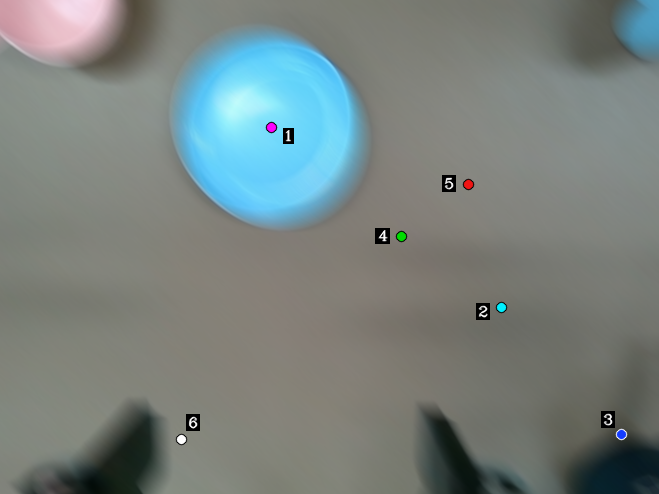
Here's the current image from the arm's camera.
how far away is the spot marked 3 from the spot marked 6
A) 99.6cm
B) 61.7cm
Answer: B
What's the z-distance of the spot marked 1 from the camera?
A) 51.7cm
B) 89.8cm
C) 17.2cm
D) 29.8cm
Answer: A
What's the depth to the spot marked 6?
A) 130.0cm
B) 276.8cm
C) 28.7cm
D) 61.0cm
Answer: D
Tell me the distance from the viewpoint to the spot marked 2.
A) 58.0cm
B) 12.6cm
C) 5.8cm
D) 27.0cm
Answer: A
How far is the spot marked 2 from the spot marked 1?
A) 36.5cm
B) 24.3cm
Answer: A
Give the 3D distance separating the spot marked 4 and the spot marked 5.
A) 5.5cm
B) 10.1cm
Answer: B
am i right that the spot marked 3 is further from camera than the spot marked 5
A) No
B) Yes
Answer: B
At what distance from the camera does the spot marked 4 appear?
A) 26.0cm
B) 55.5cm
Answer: B
